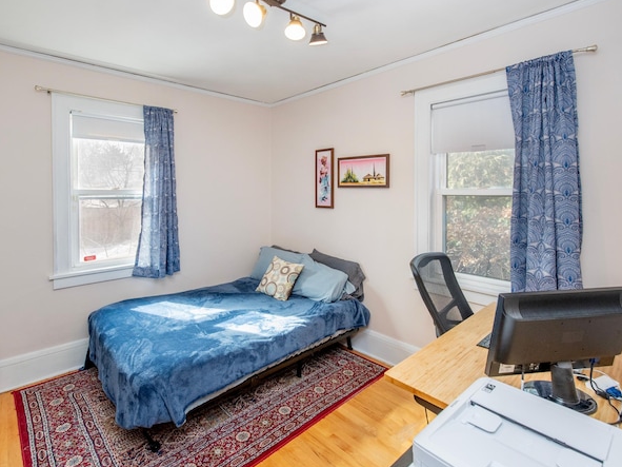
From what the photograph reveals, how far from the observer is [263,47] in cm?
250

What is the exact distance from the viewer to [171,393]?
192 centimetres

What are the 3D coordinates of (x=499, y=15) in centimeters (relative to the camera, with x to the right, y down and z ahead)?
(111, -129, 212)

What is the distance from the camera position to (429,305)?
1.82 metres

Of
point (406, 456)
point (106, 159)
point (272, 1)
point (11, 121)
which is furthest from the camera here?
point (106, 159)

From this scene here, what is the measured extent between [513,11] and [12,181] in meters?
3.49

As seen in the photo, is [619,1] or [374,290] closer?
[619,1]

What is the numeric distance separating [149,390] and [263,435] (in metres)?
0.73

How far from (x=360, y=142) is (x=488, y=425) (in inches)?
101

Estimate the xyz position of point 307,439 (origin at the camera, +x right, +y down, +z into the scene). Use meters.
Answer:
(-0.02, 1.21, 2.09)

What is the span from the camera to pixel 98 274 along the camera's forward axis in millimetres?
2932

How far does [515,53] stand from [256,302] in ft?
8.54

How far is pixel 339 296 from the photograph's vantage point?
10.0ft

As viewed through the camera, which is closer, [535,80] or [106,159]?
[535,80]

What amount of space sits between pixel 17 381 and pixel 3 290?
688 millimetres

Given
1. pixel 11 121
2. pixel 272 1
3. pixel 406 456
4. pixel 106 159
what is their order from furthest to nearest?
1. pixel 106 159
2. pixel 11 121
3. pixel 272 1
4. pixel 406 456

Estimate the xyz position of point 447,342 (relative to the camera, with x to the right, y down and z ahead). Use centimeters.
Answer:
(63, 50, 164)

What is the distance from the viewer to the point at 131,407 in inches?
73.5

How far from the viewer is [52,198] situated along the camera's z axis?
268 centimetres

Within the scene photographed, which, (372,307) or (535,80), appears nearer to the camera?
(535,80)

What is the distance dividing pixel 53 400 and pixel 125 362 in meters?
0.88

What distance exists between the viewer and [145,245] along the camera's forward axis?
3.12 m

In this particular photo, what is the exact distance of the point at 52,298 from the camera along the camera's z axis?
2730 mm
